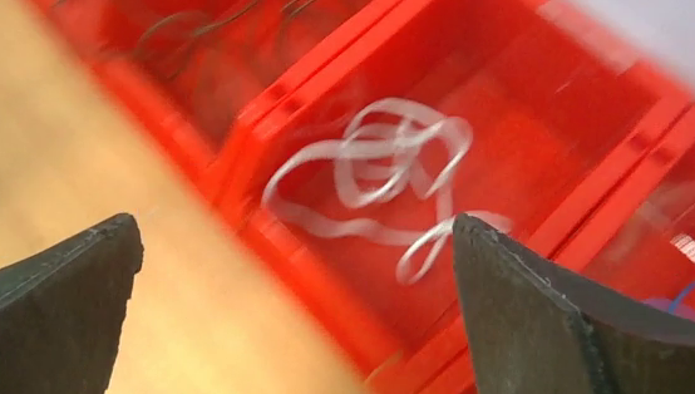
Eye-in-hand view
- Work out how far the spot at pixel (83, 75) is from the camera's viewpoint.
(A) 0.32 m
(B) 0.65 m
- A
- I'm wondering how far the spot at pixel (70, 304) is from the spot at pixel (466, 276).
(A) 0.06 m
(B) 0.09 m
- B
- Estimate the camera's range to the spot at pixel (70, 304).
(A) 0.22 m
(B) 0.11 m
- B
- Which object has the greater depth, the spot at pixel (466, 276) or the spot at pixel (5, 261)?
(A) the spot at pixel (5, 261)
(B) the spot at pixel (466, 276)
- A
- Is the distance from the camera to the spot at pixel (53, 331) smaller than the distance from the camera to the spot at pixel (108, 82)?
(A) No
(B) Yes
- B
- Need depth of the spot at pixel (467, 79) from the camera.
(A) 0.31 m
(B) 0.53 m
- A
